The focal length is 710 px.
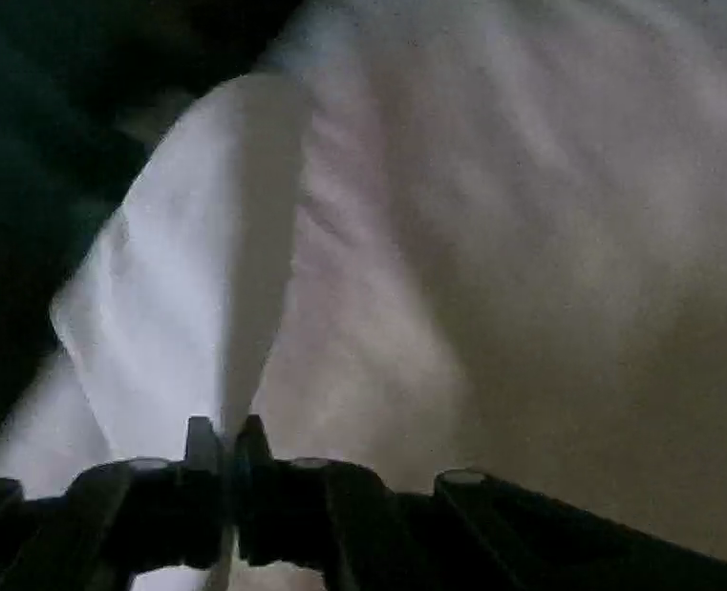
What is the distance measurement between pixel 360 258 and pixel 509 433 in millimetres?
171

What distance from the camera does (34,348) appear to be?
103.2 cm

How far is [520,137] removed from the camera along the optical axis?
0.420m

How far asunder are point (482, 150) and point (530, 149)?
38mm

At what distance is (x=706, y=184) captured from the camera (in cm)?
31.5

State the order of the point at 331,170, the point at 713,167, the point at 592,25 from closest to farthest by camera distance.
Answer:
1. the point at 713,167
2. the point at 592,25
3. the point at 331,170

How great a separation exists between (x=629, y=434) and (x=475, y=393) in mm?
82

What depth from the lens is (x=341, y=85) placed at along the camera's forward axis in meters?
0.581

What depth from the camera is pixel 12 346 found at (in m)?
1.019

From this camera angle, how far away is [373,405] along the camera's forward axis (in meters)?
0.365

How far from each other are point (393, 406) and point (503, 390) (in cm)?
6.0

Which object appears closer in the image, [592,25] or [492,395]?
[492,395]

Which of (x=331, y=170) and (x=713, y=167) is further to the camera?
(x=331, y=170)

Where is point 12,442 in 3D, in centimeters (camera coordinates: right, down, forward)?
(-31.5, 13.9, 58.0)

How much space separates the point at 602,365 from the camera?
0.304 metres

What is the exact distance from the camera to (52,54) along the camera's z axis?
1469 millimetres

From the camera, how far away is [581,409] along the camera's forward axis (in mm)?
298

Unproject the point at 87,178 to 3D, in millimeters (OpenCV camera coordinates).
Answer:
(-503, -217, 1217)

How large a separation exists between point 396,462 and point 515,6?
355 mm

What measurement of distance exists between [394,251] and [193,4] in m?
1.233

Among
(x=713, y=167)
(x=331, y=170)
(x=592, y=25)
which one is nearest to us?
(x=713, y=167)

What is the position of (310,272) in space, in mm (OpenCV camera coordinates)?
(-35, -15, 473)
